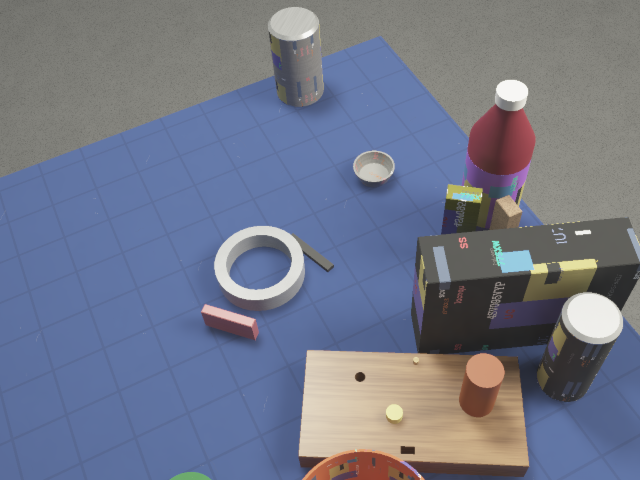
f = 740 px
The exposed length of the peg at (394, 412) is 1 centimetre.
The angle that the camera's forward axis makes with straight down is 36°.
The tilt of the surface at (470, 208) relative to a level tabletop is 90°.
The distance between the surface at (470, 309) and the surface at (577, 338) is 11 centimetres.
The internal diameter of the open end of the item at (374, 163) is 5 centimetres.
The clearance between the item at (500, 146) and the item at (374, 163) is 9 centimetres.
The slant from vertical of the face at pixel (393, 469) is 5°.
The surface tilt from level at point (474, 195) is 0°.
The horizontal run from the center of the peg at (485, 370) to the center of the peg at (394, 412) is 8 centimetres.
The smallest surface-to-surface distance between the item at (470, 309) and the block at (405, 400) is 1 centimetre.
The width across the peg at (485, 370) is 3 centimetres.
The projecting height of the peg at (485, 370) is 7 centimetres.
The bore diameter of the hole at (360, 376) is 1 centimetre.
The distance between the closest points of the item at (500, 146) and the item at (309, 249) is 16 centimetres.
